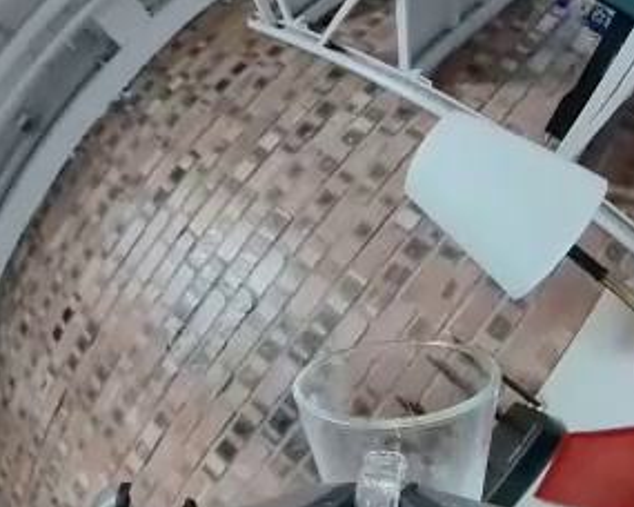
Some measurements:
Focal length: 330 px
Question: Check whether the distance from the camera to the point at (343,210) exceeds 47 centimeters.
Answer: Yes

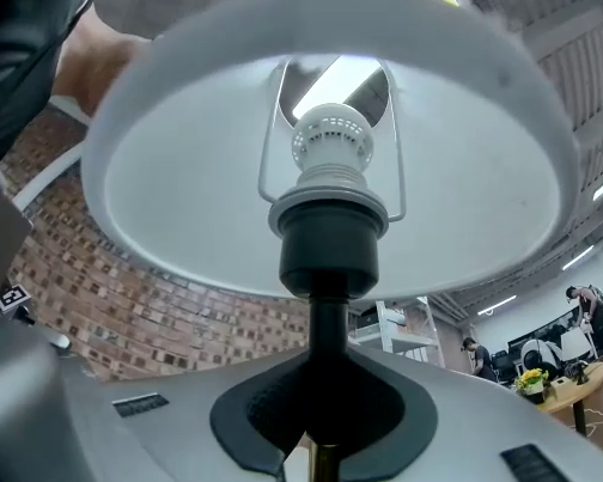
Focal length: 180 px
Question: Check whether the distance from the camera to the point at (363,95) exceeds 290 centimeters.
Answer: No

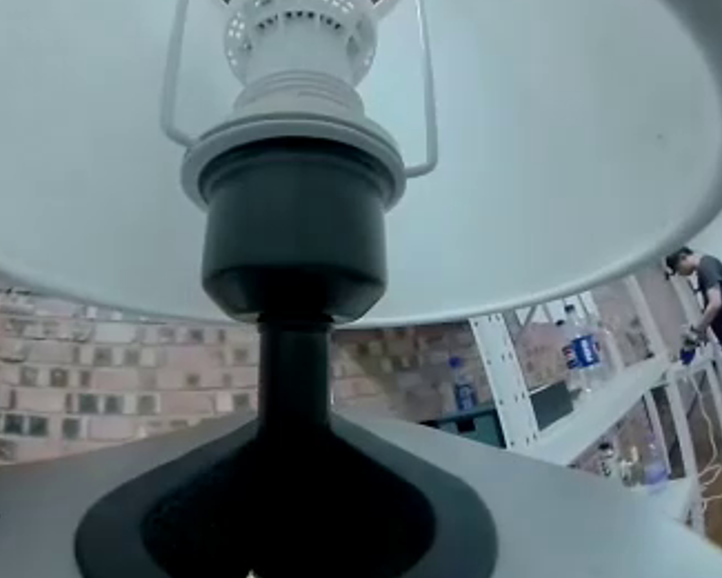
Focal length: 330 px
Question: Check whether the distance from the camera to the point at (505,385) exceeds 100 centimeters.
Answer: No

